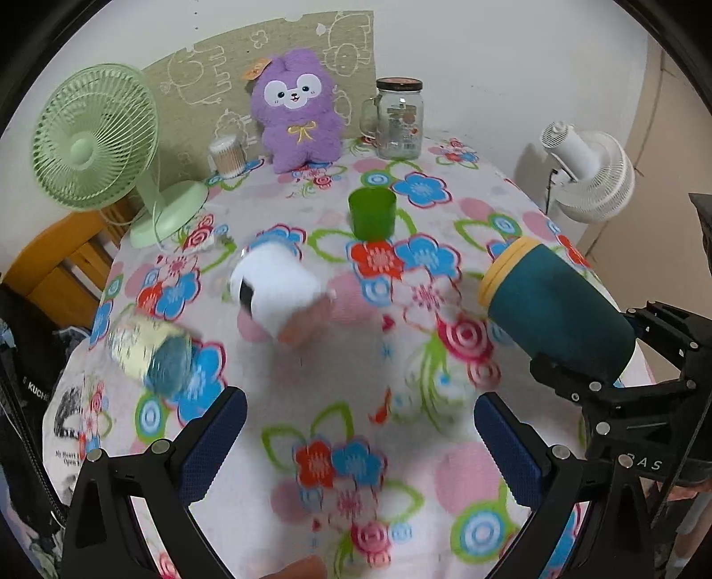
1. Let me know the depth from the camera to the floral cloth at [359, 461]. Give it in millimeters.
Looks like 184 millimeters.
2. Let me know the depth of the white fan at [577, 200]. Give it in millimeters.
Looks like 490 millimeters.
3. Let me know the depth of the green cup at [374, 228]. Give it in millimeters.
Looks like 287 millimeters.
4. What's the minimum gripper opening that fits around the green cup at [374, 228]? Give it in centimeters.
Something like 4.8 centimeters.
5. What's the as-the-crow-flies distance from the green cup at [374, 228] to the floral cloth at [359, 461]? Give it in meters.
About 0.228 meters, straight-line.
